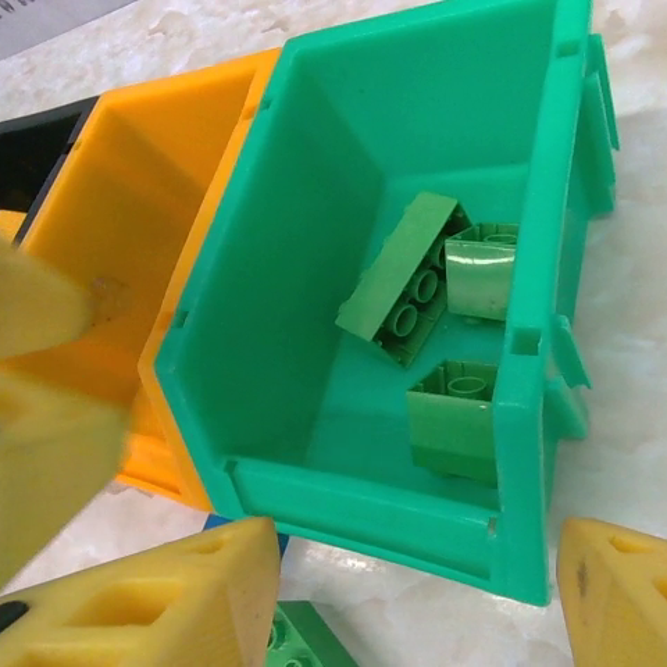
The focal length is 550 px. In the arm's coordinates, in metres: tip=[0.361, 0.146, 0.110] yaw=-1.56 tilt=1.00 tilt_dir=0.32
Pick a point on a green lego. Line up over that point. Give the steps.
Green lego: pixel (395, 306)
Spot straight below the gripper: (516, 570)
Offset right in the image ≈ -0.039 m
Offset up in the image ≈ 0.091 m
Image right, in the arm's axes = (cos(yaw), sin(yaw)) = (cos(-1.56), sin(-1.56)) = (0.011, -1.000)
Image up, in the arm's axes = (-sin(yaw), cos(yaw)) = (1.000, 0.011)
Move = offset right × image right + offset up × image up = -0.039 × (0.011, -1.000) + 0.091 × (1.000, 0.011) = (0.091, 0.040) m
Goal = tip + move = (0.361, 0.146) + (0.091, 0.040) = (0.452, 0.186) m
Distance to move = √(0.091² + 0.040²) = 0.099 m
Lined up before the move (within 0.02 m)? 0.099 ≥ 0.02, so no
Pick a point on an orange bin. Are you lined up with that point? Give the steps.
Orange bin: pixel (142, 179)
Spot straight below the gripper: (516, 570)
Offset right in the image ≈ -0.179 m
Offset up in the image ≈ 0.195 m
Image right, in the arm's axes = (cos(yaw), sin(yaw)) = (cos(-1.56), sin(-1.56)) = (0.011, -1.000)
Image up, in the arm's axes = (-sin(yaw), cos(yaw)) = (1.000, 0.011)
Move = offset right × image right + offset up × image up = -0.179 × (0.011, -1.000) + 0.195 × (1.000, 0.011) = (0.193, 0.181) m
Goal = tip + move = (0.361, 0.146) + (0.193, 0.181) = (0.554, 0.327) m
Distance to move = √(0.193² + 0.181²) = 0.265 m
Lined up (within 0.02 m)? 0.265 ≥ 0.02, so no
